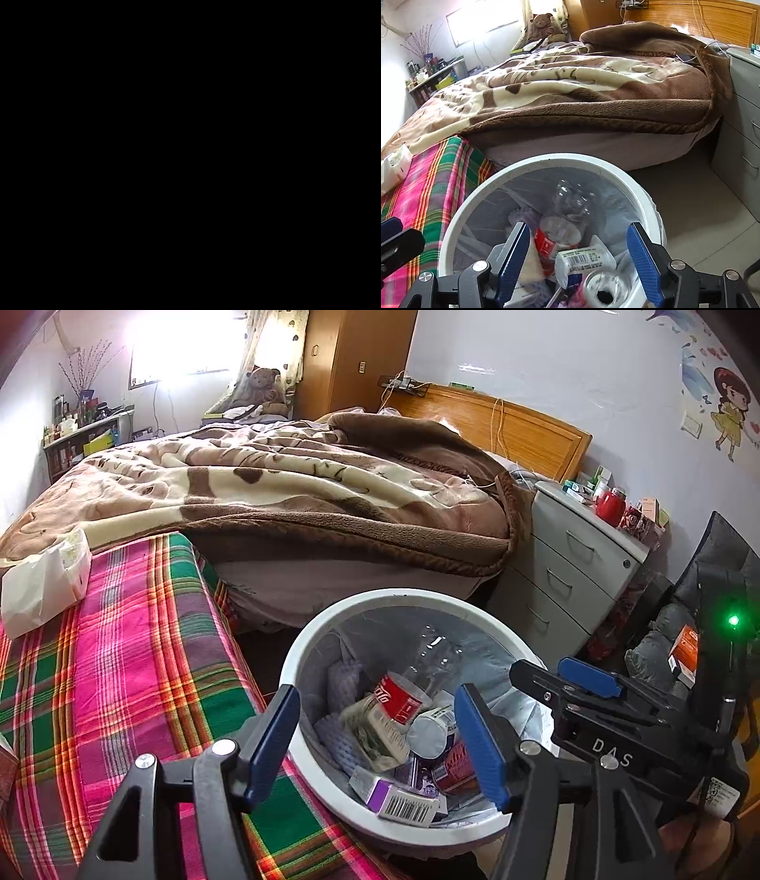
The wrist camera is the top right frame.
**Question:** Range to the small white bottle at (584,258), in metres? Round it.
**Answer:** Somewhere near 0.21 metres.

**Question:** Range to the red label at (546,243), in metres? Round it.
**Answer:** Somewhere near 0.23 metres.

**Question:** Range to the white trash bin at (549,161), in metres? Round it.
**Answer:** Somewhere near 0.26 metres.

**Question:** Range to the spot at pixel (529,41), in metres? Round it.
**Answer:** Somewhere near 2.13 metres.

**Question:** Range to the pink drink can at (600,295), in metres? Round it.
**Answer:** Somewhere near 0.16 metres.

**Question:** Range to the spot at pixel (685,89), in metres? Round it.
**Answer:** Somewhere near 0.52 metres.

